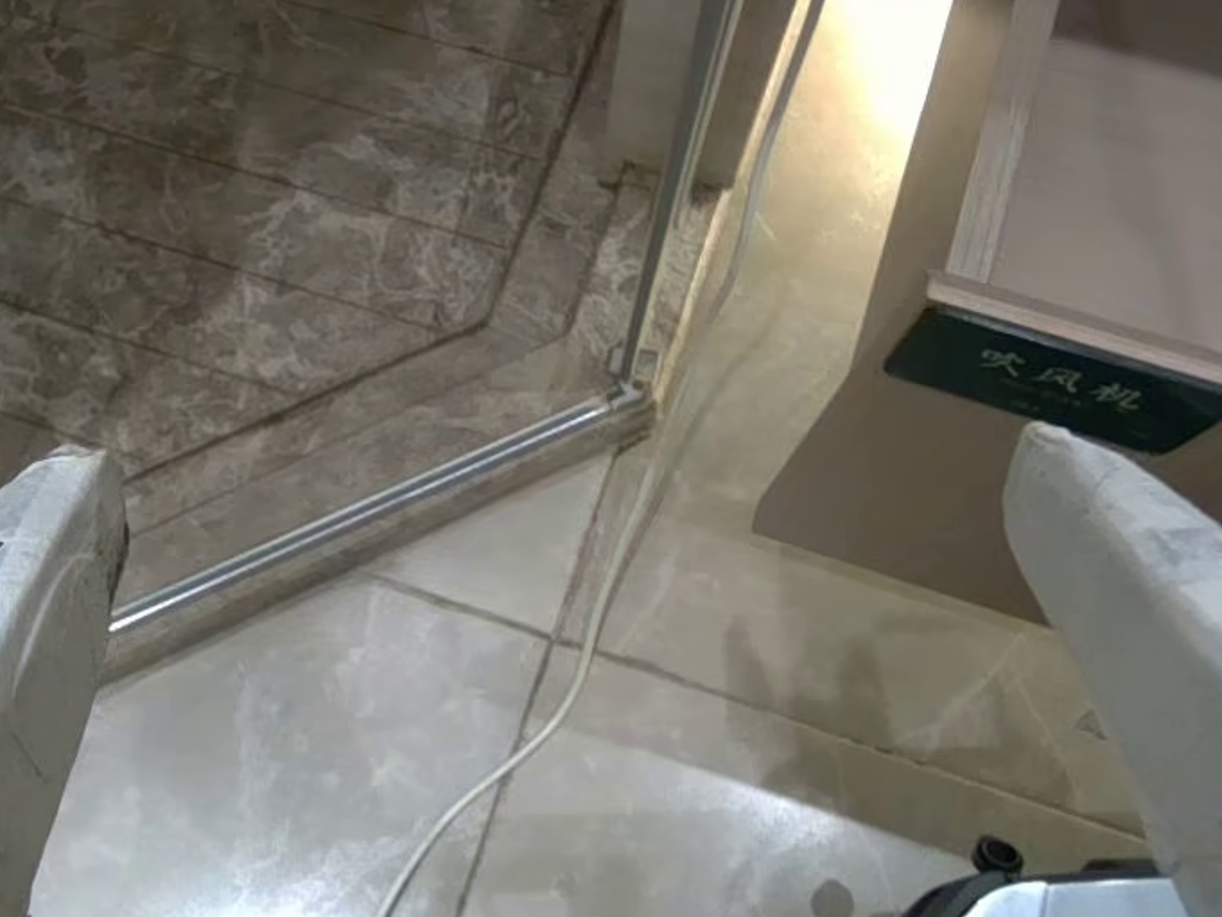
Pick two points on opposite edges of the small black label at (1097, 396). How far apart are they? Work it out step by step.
Real size ≈ 9.2 cm
Edges: (901, 338), (1209, 429)
Apparent size = √((1209 - 901)² + (429 - 338)²) = 321 px
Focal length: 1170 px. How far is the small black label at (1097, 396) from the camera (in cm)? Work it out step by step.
Distance = focal length · real size / apparent size = 1170 · 9.2 / 321 = 33.5 cm
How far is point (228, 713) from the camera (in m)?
0.700
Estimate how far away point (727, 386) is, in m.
0.767
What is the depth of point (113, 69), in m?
0.824
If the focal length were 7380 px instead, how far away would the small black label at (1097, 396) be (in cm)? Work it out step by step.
Distance = focal length · real size / apparent size = 7380 · 9.2 / 321 = 211.5 cm
